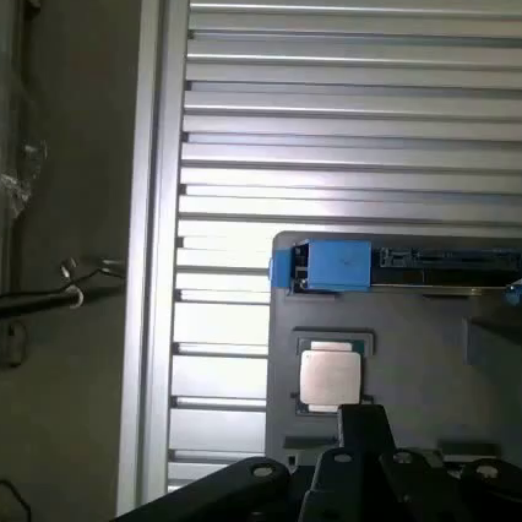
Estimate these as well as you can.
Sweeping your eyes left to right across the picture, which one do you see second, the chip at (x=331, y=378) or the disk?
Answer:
the disk
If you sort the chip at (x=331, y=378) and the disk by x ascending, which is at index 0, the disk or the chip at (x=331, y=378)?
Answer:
the chip
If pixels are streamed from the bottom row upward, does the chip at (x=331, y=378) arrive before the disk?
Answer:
yes
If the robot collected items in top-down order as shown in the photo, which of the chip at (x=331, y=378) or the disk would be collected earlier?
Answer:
the disk
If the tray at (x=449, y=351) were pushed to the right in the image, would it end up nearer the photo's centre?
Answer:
no
